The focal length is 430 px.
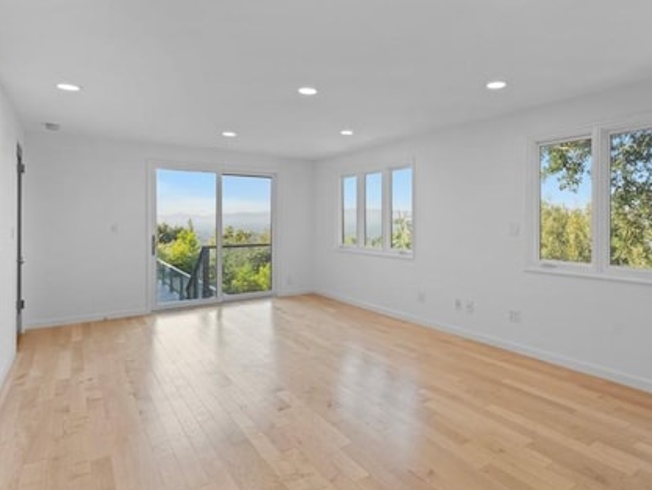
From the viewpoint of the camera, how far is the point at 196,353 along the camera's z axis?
459 cm

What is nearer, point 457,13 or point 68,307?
point 457,13

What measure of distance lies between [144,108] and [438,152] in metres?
3.22

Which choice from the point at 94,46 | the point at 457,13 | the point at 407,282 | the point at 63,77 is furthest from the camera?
the point at 407,282

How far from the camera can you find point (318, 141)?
19.6 ft

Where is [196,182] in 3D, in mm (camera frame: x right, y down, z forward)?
(-1934, -987, 6961)

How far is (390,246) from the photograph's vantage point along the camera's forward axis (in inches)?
241

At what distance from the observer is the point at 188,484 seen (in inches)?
93.4

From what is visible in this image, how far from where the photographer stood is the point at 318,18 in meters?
2.32

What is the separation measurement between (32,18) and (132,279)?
444 cm

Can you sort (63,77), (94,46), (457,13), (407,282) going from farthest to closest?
(407,282) → (63,77) → (94,46) → (457,13)

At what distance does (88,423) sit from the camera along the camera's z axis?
314cm

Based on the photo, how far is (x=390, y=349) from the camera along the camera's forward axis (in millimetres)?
4443

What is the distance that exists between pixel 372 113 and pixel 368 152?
6.72 ft

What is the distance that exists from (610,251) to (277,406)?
3.00 meters

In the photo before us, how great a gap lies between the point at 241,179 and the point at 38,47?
435 cm

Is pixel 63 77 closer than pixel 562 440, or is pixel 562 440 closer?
pixel 562 440

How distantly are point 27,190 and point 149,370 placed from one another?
3.21m

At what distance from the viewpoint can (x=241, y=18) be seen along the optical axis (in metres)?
2.38

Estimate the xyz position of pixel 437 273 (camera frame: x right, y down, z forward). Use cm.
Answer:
(140, 34, 518)

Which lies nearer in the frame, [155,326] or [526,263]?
[526,263]

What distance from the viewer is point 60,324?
6057 millimetres

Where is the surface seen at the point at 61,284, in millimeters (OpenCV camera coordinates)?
(-3287, 469, 6099)
